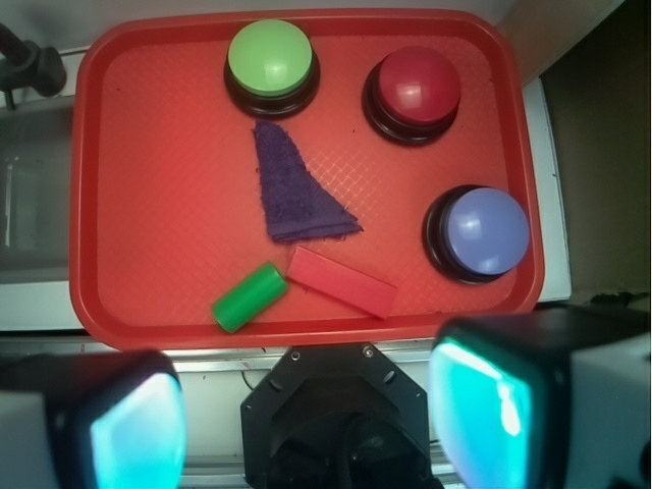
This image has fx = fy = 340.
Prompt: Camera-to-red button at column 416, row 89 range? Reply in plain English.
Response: Close to 26.6 centimetres.

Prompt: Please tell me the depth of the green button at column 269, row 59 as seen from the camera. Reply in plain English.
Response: That's 27.0 centimetres.

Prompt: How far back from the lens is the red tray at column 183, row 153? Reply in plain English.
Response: It's roughly 29.9 centimetres from the lens.

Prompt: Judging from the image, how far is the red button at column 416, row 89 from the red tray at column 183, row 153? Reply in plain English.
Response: My estimate is 20.7 centimetres.

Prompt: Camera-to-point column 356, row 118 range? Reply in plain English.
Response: Roughly 30.2 centimetres from the viewpoint.

